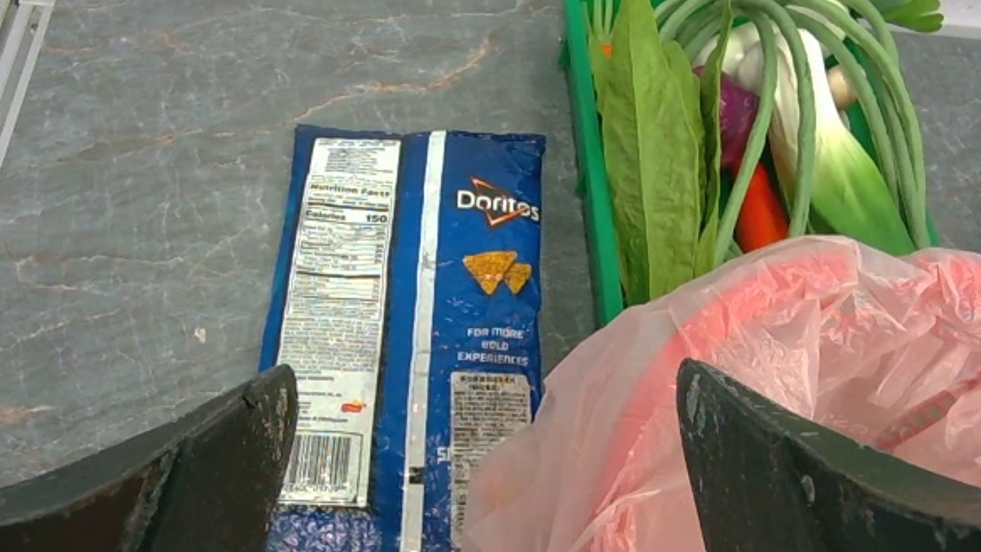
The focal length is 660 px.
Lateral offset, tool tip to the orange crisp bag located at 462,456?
I can't tell, because I don't see any orange crisp bag.
The gripper tips — how far from the pink bag located at 771,339?
~124 millimetres
